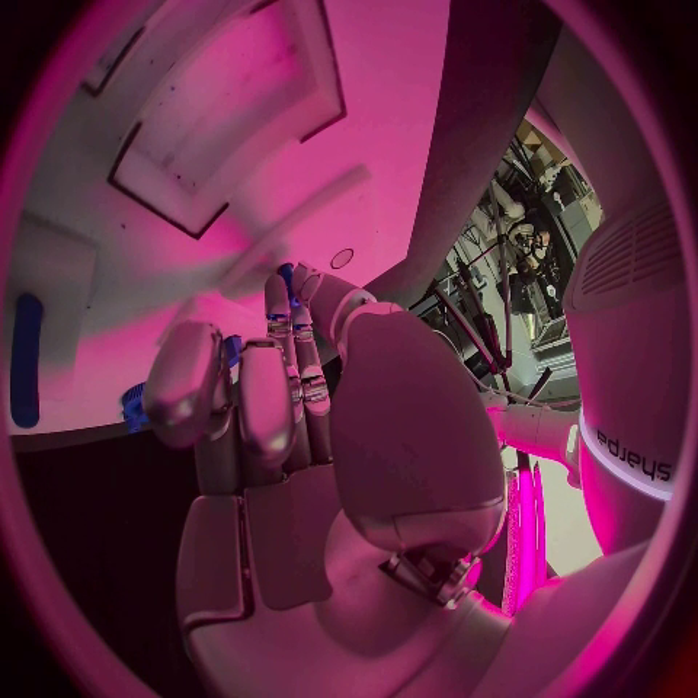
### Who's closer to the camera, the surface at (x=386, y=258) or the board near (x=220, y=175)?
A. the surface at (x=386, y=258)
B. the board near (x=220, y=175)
B

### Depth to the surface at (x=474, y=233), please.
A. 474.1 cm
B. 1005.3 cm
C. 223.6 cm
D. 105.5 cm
C

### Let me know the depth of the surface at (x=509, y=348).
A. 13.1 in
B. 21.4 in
B

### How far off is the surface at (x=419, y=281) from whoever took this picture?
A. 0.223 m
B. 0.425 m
B

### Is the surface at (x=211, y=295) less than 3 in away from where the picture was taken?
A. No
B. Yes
A

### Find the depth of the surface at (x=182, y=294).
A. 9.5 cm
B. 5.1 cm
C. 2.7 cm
A

